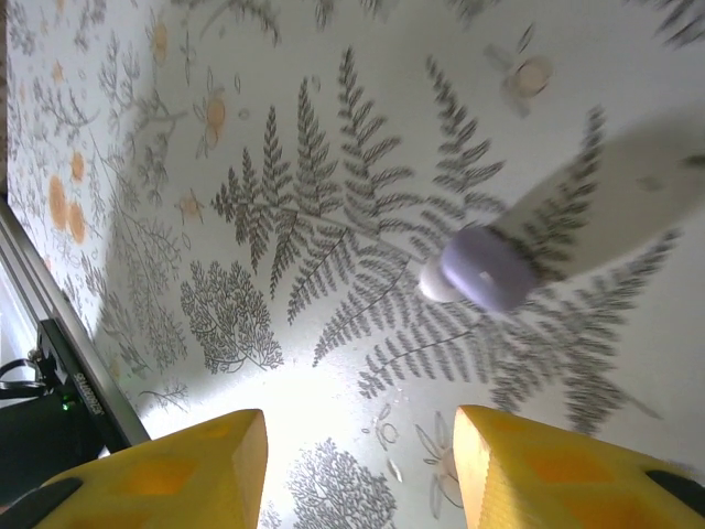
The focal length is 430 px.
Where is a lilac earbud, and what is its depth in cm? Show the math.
Position in the image: (478, 267)
Endpoints: (445, 249), (510, 310)
Size in the image = √((510 − 445)² + (310 − 249)²) = 89 px
True size ≈ 2.0 cm
Distance from the camera = focal length × true size ÷ size in the image = 430 × 2.0 ÷ 89 = 9.7 cm
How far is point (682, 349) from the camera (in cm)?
8.2
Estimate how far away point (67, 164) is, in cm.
29.6
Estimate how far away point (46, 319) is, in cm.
35.9
